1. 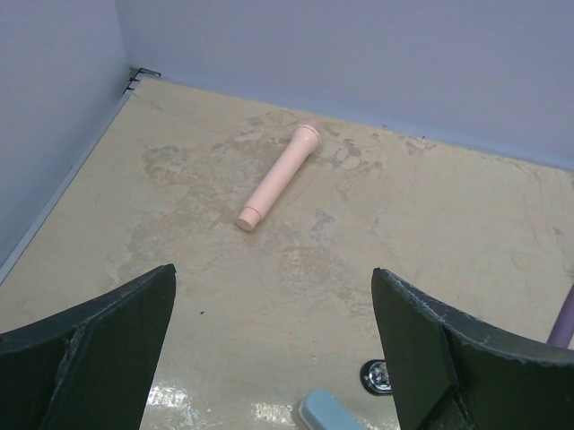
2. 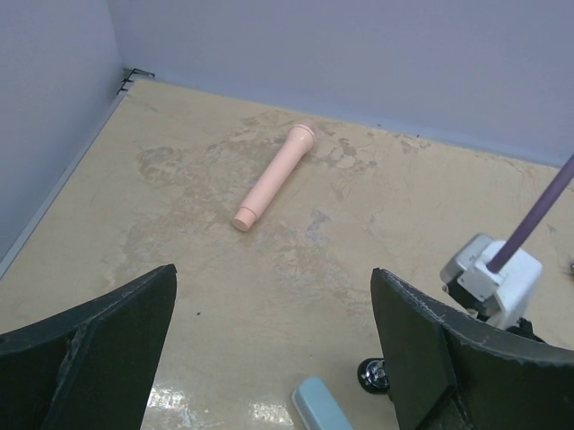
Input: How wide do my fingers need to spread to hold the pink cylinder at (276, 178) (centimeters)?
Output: ~3.3 cm
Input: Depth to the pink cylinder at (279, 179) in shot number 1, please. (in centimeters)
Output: ~50.4 cm
